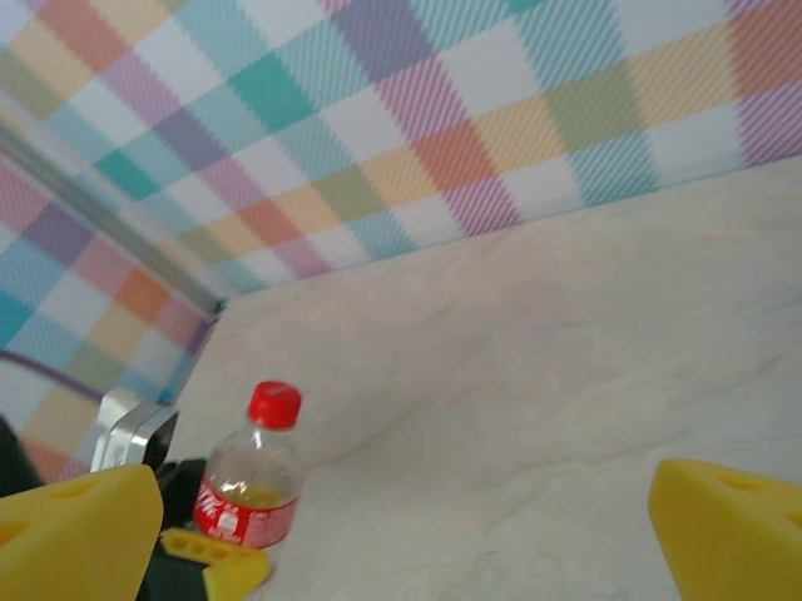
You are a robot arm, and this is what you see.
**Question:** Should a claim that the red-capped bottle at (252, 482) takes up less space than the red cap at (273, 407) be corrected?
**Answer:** yes

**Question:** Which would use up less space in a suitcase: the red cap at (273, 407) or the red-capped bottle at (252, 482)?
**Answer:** the red cap

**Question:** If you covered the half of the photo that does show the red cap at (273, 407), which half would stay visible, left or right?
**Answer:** right

